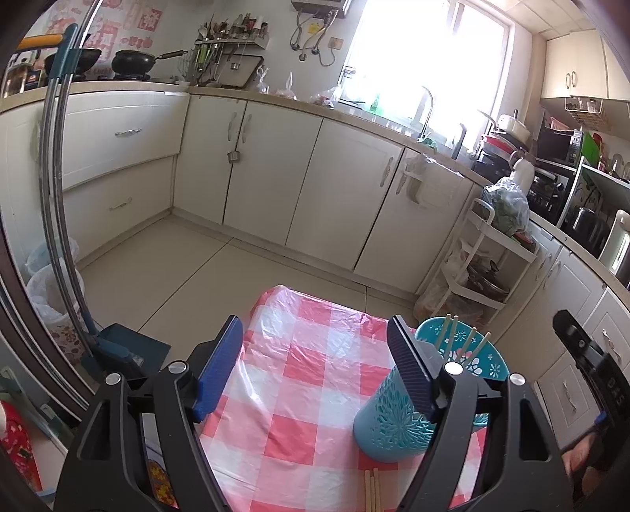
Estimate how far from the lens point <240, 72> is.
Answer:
117.0 cm
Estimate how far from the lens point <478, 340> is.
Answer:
21.6 cm
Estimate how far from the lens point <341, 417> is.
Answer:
25.2 cm
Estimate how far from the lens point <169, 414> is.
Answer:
4.9 cm
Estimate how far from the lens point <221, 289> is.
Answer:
96.1 cm
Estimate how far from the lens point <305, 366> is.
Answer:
30.6 cm
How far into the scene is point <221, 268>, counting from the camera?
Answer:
106.9 cm
